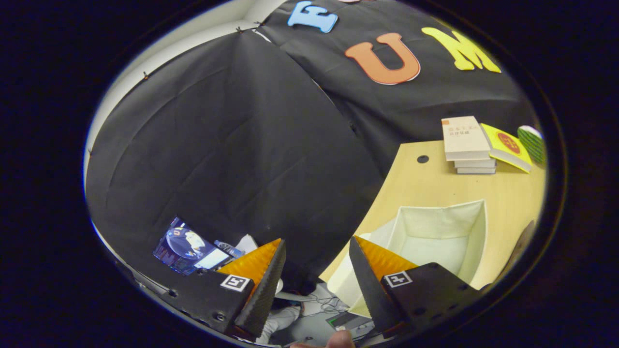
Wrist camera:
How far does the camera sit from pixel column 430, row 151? 58.4 centimeters
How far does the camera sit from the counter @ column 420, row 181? 51.6 centimeters
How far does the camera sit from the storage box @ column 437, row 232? 27.9 centimeters
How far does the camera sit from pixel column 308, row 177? 86.2 centimeters
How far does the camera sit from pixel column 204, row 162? 64.1 centimeters
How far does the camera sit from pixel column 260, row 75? 61.2 centimeters
